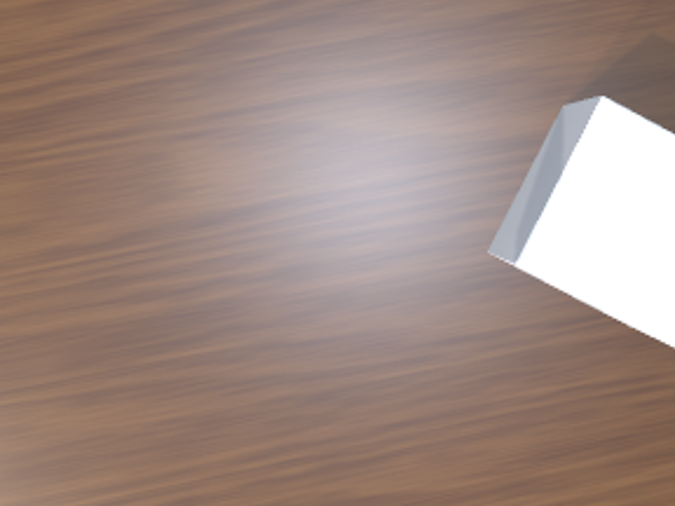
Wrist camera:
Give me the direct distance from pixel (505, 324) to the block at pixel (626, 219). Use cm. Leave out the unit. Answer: 4.6
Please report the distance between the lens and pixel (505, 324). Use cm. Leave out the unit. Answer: 25.8
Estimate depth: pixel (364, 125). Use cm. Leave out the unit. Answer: 25.5
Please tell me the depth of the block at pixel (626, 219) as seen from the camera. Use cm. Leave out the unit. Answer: 22.2
